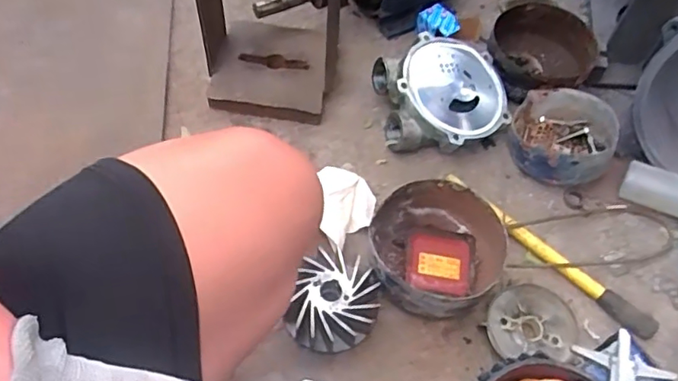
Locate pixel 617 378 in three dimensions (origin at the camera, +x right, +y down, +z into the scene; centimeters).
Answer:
(27.8, 18.7, 56.8)

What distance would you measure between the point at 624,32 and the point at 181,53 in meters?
0.846

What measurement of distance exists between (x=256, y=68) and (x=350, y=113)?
188mm

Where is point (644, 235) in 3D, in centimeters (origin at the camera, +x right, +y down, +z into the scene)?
(50.4, 7.4, 94.0)

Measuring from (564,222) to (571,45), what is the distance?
1.251 feet

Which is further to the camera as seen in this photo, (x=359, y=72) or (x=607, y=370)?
(x=359, y=72)

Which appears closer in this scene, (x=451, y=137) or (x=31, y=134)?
(x=451, y=137)

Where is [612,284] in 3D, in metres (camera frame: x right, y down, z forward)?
(0.430, 0.148, 0.895)

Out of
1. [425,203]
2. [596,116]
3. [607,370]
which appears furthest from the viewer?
[596,116]

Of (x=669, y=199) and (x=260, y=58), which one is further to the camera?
(x=260, y=58)

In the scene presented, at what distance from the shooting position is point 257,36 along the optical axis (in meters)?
1.046

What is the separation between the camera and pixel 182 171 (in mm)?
439

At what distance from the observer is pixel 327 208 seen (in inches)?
35.47

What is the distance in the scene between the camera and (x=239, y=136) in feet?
1.520

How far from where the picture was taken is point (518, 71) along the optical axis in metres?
1.022

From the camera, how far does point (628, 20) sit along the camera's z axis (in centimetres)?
104.0

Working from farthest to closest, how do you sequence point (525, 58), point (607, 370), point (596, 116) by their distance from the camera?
1. point (525, 58)
2. point (596, 116)
3. point (607, 370)

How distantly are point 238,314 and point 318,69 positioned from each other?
684 millimetres

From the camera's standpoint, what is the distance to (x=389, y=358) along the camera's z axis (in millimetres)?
807

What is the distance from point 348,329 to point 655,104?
681mm

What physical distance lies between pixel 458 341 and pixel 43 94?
861 millimetres

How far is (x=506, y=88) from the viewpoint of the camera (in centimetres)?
102.6

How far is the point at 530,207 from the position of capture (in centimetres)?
95.3
